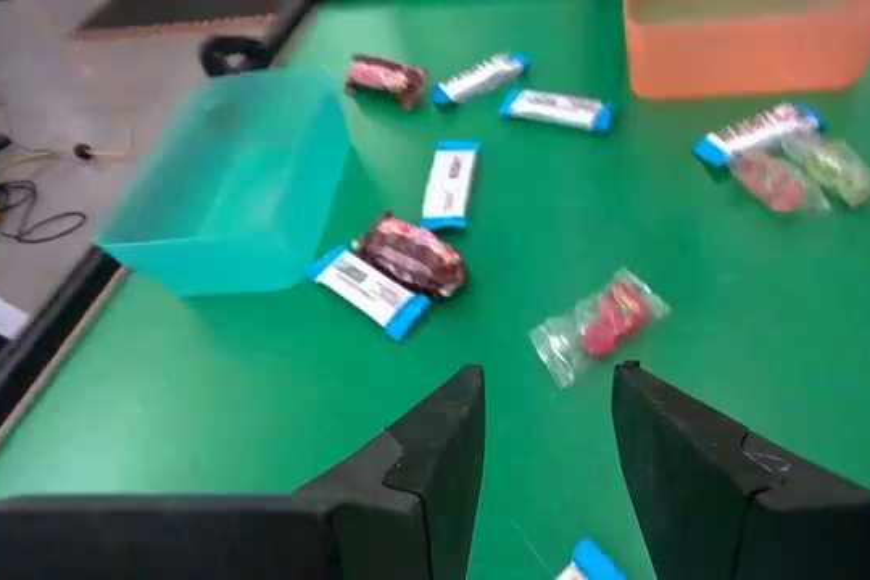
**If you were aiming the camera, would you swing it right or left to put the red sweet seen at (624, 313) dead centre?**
right

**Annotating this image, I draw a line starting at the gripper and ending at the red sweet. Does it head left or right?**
right

